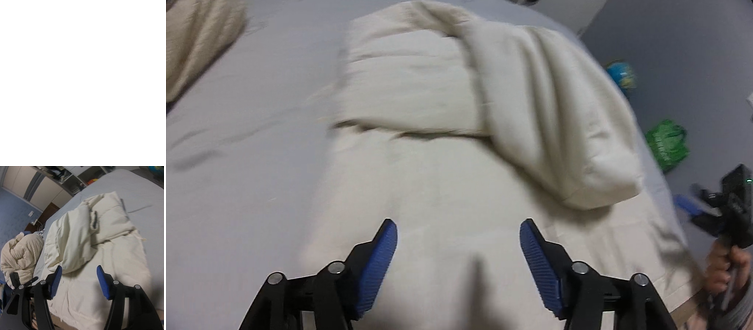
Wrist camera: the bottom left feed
Query: Estimate depth: the ribbed cuff @ (94, 220). A rough figure will do.
Result: approx. 11 inches
Query: Let me know how far beyond the point at (113, 268) the point at (59, 300) sits along the viewing direction. A rough figure will do.
Result: approx. 3 inches
Query: What's the range from the camera to the point at (42, 233)? A rough figure will do.
Result: approx. 50 inches
Query: Please compute the straight-line distance between the ribbed cuff @ (94, 220) and the point at (42, 233). A rough figure will do.
Result: approx. 51 inches
Query: What's the camera depth reading for the jacket @ (92, 279)? A rough figure will do.
Result: approx. 8 inches
